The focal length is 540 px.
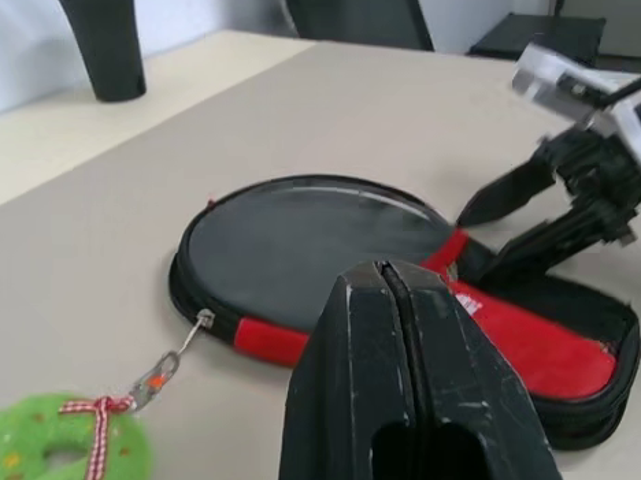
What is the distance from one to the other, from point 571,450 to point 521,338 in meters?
0.054

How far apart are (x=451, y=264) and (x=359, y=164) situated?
17.2 centimetres

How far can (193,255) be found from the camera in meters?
0.339

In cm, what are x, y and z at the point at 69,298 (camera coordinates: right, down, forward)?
(-15.3, 3.6, 33.4)

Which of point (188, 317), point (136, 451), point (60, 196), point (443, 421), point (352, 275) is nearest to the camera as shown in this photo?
point (443, 421)

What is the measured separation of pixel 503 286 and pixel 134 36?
1.758 feet

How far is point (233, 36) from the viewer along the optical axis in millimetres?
893

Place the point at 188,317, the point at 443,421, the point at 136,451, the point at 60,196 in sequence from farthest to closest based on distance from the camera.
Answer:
1. the point at 60,196
2. the point at 188,317
3. the point at 136,451
4. the point at 443,421

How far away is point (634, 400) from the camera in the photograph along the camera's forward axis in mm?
243

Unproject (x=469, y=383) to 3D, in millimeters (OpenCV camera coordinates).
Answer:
(18, 17, 64)

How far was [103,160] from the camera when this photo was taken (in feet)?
1.677

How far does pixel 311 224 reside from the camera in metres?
0.372

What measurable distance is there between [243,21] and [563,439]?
90.6 cm

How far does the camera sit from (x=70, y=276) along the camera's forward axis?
1.158 feet

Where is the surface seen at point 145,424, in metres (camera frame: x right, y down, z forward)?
(-0.081, 0.086, 0.254)

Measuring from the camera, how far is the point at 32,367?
28.7 centimetres

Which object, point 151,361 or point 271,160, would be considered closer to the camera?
point 151,361

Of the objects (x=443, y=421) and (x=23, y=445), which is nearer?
(x=443, y=421)

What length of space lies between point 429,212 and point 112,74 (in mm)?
452

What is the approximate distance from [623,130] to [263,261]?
216 millimetres

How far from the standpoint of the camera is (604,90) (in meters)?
0.296

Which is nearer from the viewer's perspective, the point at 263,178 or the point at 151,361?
the point at 151,361

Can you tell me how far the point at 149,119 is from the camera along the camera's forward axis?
0.600 metres
